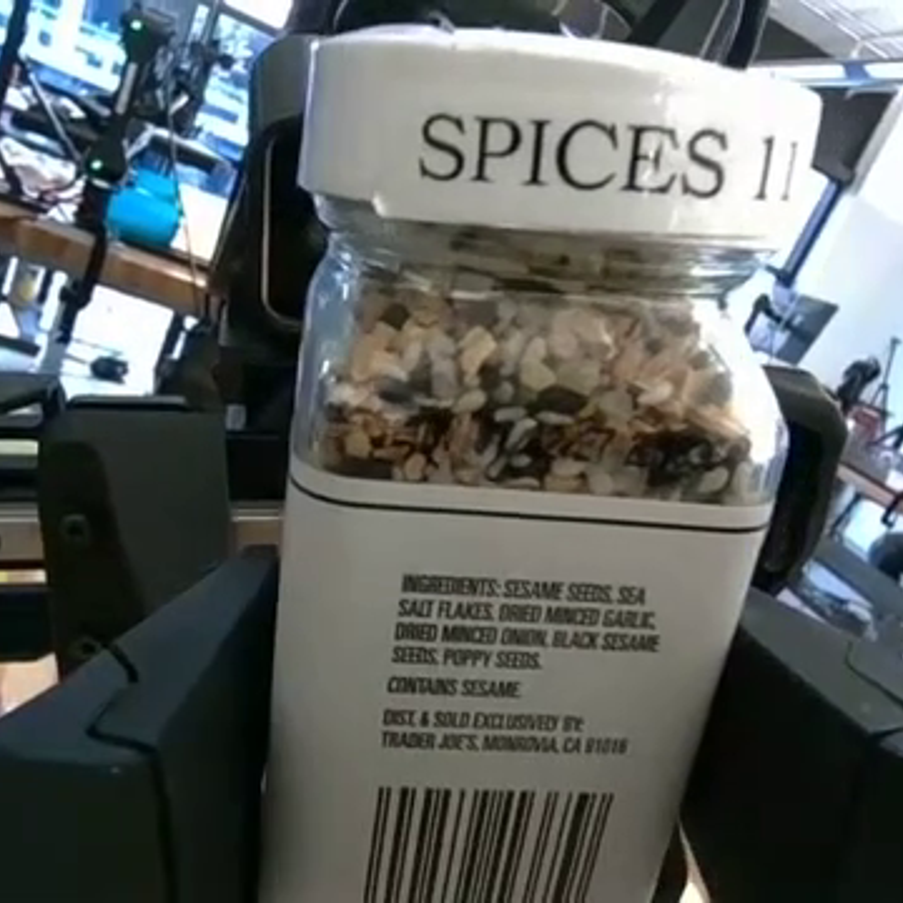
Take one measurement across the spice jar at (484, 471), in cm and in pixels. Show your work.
Actual size ≈ 4.3 cm
Endpoints: (293, 461), (773, 488)
Size in pixels = √((773 - 293)² + (488 - 461)²) = 481 px
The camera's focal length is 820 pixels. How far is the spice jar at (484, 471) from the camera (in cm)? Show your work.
Depth = focal length × actual size / size in pixels = 820 × 4.3 / 481 = 7.3 cm
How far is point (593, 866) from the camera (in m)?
0.08
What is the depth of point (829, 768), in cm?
6.4
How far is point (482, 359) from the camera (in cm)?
6.7
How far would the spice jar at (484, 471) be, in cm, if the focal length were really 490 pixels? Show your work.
Depth = focal length × actual size / size in pixels = 490 × 4.3 / 481 = 4.4 cm
